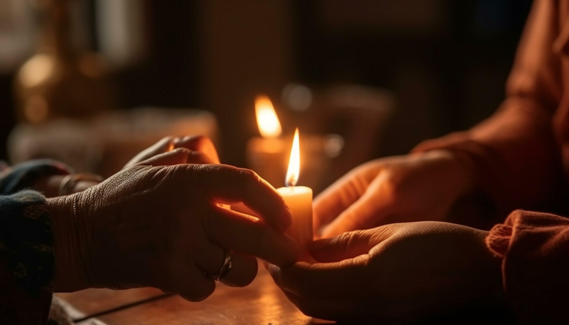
**Give me the depth of the lit candle at pixel (x=298, y=199).
[1] 0.630 m
[2] 0.247 m
[3] 0.394 m
[4] 1.006 m**
1

**Estimate the extra distance from the camera to point (x=564, y=126) compared with point (x=6, y=227).
[1] 0.244 m
[2] 0.151 m**
1

**What's the distance between the lit candle at pixel (x=298, y=199) and point (x=6, y=227)?
[1] 0.784 m
[2] 0.383 m
[3] 0.187 m
[4] 0.091 m**
3

**What distance is point (x=193, y=210) from the camera at?
[1] 0.583 m
[2] 0.384 m**
1

